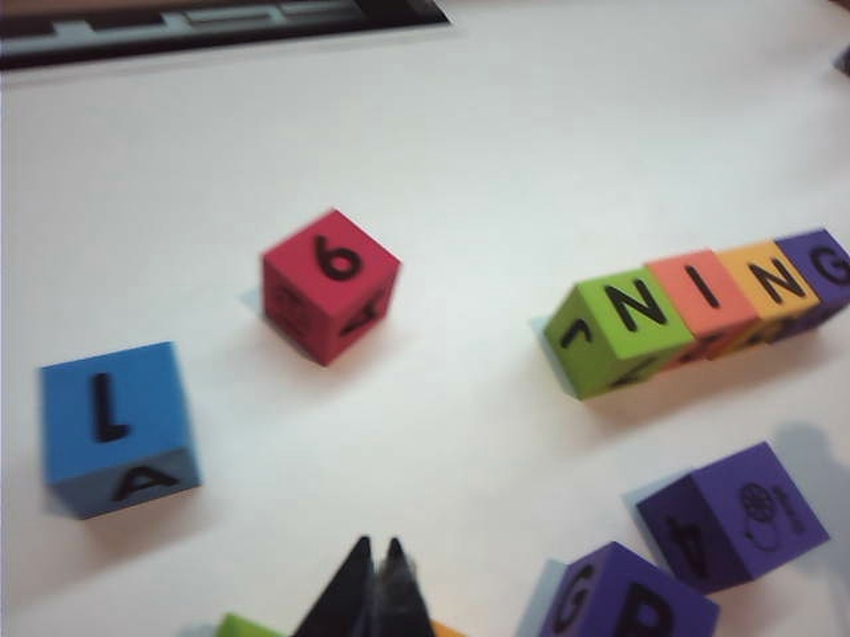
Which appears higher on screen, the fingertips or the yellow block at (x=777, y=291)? the yellow block at (x=777, y=291)
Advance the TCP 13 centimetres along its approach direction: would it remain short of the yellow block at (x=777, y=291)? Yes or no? yes
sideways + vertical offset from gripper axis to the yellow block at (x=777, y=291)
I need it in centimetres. right: 20.6 centimetres / down: 7.8 centimetres
